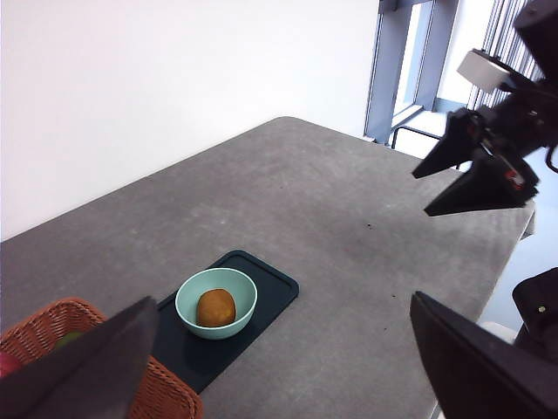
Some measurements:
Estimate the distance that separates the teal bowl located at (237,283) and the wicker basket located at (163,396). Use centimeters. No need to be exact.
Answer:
I get 20 centimeters.
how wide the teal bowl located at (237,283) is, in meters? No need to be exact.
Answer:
Probably around 0.12 meters.
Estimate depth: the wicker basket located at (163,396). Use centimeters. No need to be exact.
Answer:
The wicker basket located at (163,396) sits about 48 centimeters away.
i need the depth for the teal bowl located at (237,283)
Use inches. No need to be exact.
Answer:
Maybe 25 inches.
